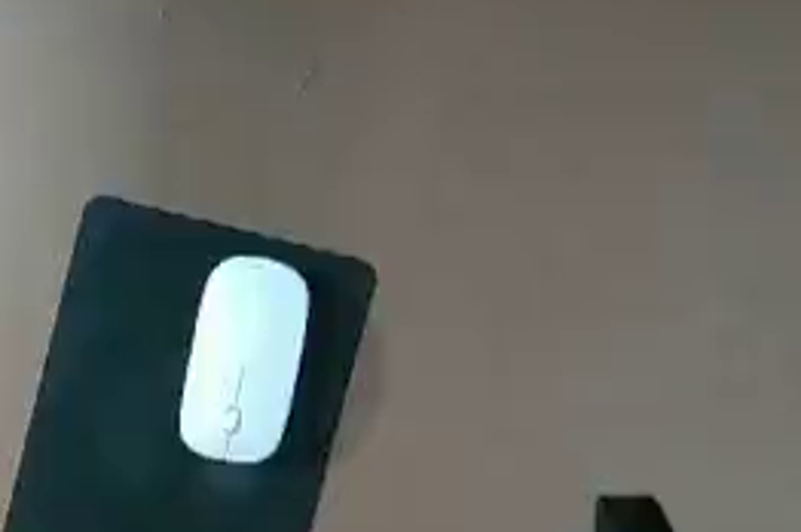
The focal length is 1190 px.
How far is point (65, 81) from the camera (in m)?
0.64
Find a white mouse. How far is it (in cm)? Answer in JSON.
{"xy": [252, 313], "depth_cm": 63.2}
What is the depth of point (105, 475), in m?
0.65
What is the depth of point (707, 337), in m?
0.66
